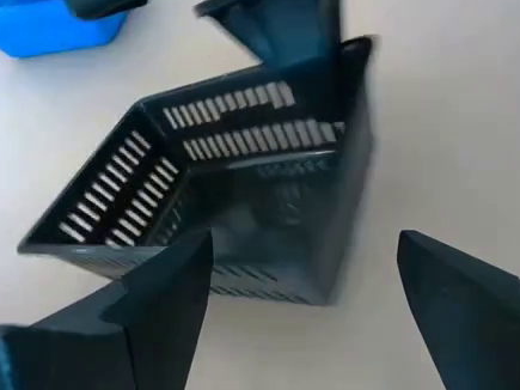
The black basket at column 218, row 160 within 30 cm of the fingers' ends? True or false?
True
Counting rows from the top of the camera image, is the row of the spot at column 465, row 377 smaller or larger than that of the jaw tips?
Larger
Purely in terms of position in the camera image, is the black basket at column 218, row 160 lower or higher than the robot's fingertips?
Higher
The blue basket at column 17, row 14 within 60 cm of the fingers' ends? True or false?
True
